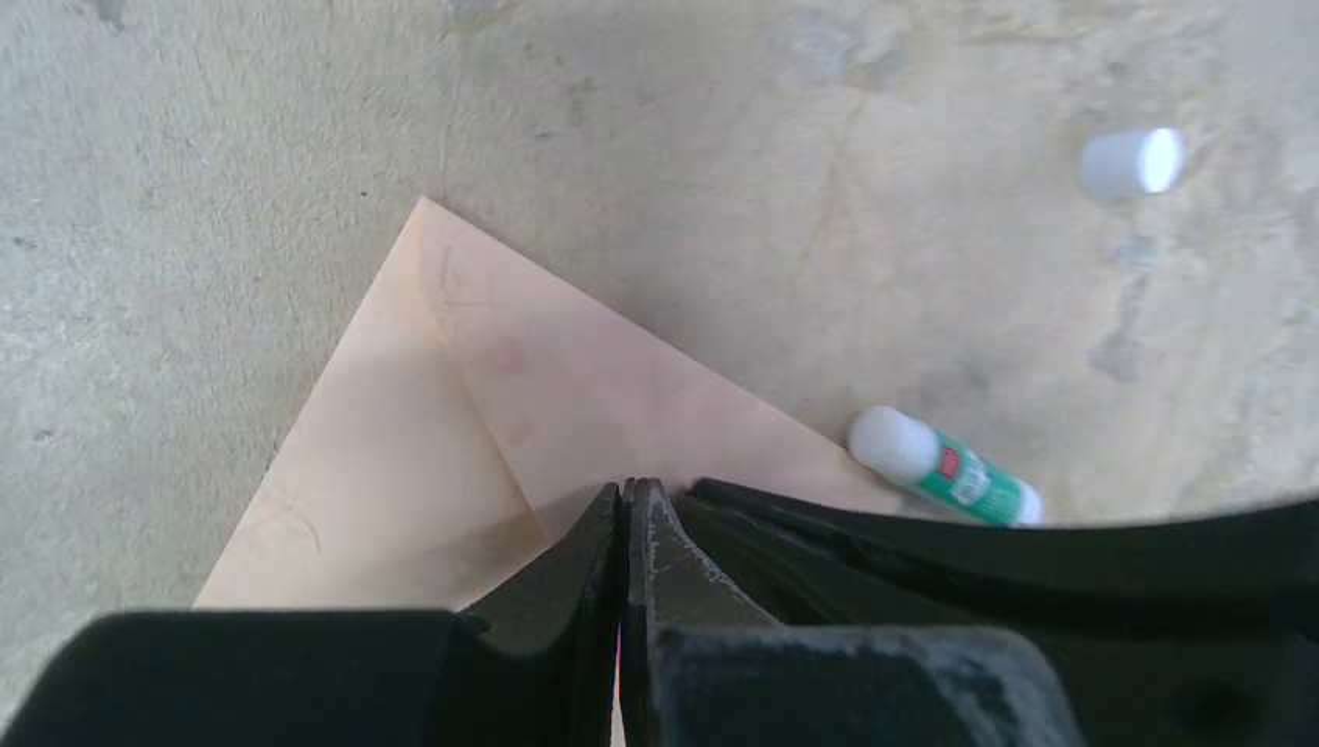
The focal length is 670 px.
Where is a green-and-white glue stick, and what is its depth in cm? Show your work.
Position in the image: (899, 447)
Endpoints: (933, 499), (960, 445)
Apparent span = √((960 − 933)² + (499 − 445)²) = 60 px
Real span ≈ 1.8 cm
Distance = focal length × real span / apparent span = 670 × 1.8 / 60 = 20.1 cm
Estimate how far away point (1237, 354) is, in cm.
29.4
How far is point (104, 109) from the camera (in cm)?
10.7
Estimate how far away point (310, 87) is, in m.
0.119
